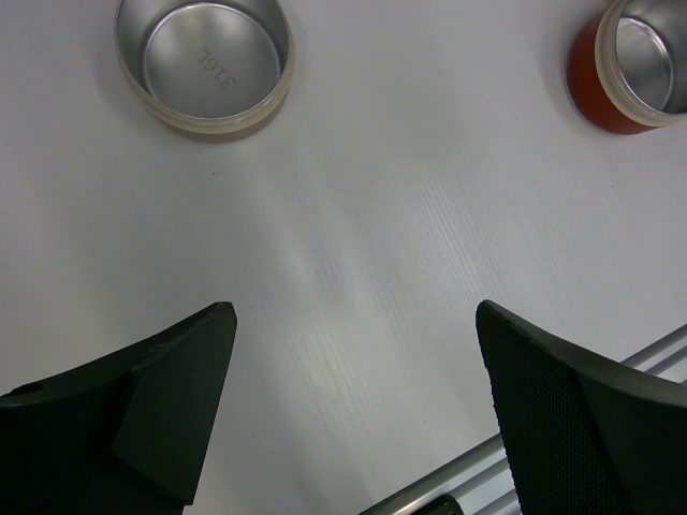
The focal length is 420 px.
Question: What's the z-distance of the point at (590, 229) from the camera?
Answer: Approximately 38.3 centimetres.

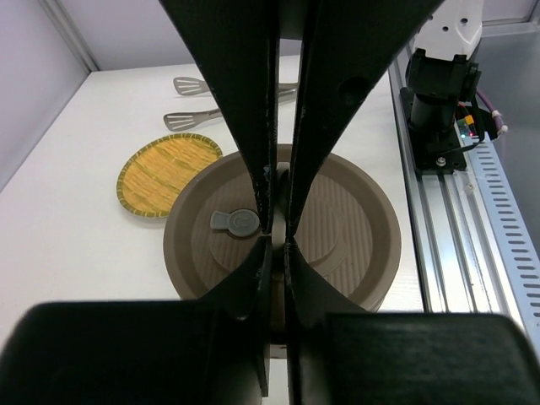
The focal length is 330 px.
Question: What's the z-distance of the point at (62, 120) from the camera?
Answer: Approximately 70.5 centimetres.

